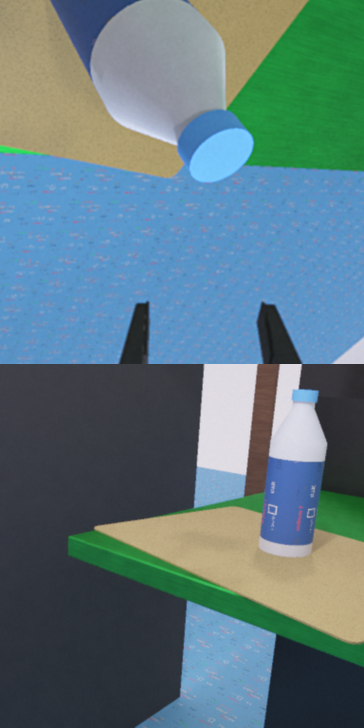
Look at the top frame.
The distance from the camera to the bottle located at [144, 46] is 0.2 meters.
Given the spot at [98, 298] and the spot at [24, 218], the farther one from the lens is the spot at [98, 298].
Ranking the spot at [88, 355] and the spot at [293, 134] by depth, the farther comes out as the spot at [88, 355].
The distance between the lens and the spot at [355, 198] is 2.5 meters.
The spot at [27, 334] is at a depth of 2.0 meters.
